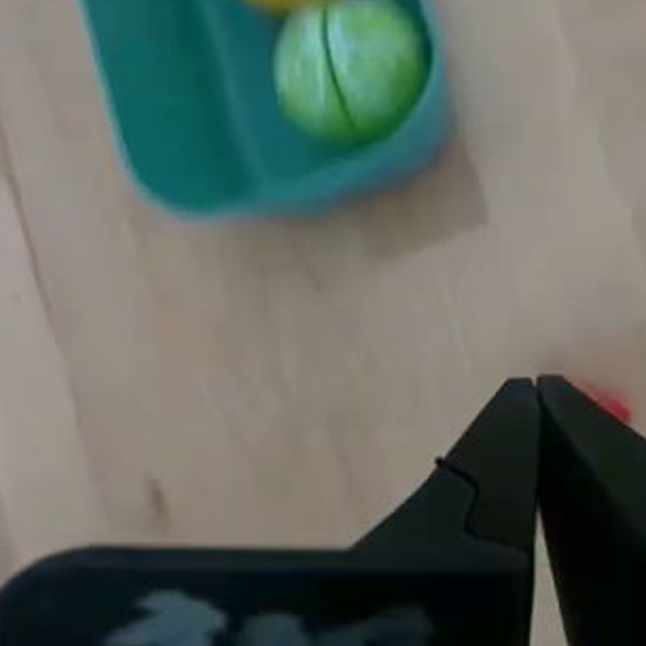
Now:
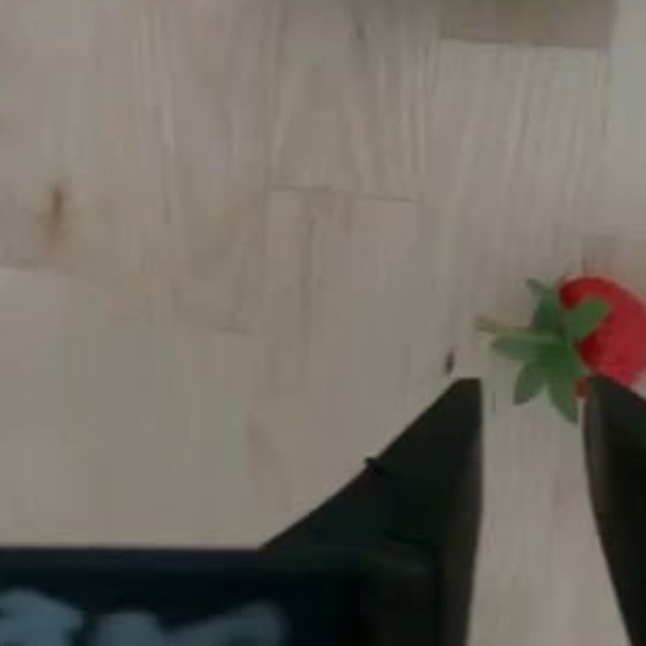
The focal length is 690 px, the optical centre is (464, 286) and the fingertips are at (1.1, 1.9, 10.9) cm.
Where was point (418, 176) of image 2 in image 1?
[396, 365]
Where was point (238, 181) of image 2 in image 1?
[277, 429]
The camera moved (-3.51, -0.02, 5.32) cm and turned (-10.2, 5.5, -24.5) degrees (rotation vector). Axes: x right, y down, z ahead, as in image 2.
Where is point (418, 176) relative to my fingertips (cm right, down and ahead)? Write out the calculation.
Match in image 1: (396, 365)
Lens distortion: small
Without the rotation = (396, 365) rotated by (10.2, -5.5, 24.5) degrees = (329, 196)
Disparity in x = 329 - 418 = -89 px
Pixels from centre = 329 - 464 = -135 px
Depth = (focal length · move right - pixels from centre · move ahead) / disparity = (690 · (-3.51) - (-135) · 5.32) / (-89) = (-2421.9 - (-718.2)) / (-89) = -1703.7 / (-89) = 19.1 cm
Right of the camera = (x - centre x) · depth / focal length = (418 - 464) · 19.1 / 690 = -1.3 cm
Down from the camera = (y - centre y) · depth / focal length = (176 - 286) · 19.1 / 690 = -3.0 cm
Offset = (right, down, depth) - fingertips = (-1.3, -3.0, 19.1) - (1.1, 1.9, 10.9) = (-2.4, -4.9, 8.2) cm
Is that point where the fingertips would close? no
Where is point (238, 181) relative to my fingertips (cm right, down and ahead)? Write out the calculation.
Match in image 1: (277, 429)
Lens distortion: small
Without the rotation = (277, 429) rotated by (10.2, -5.5, 24.5) degrees = (190, 204)
Disparity in x = 190 - 238 = -48 px
Pixels from centre = 190 - 464 = -274 px
Depth = (focal length · move right - pixels from centre · move ahead) / disparity = (690 · (-3.51) - (-274) · 5.32) / (-48) = (-2421.9 - (-1457.68)) / (-48) = -964.22 / (-48) = 20.1 cm
Right of the camera = (x - centre x) · depth / focal length = (238 - 464) · 20.1 / 690 = -6.6 cm
Down from the camera = (y - centre y) · depth / focal length = (181 - 286) · 20.1 / 690 = -3.1 cm
Offset = (right, down, depth) - fingertips = (-6.6, -3.1, 20.1) - (1.1, 1.9, 10.9) = (-7.7, -5.0, 9.2) cm
Is that point where the fingertips would close? no
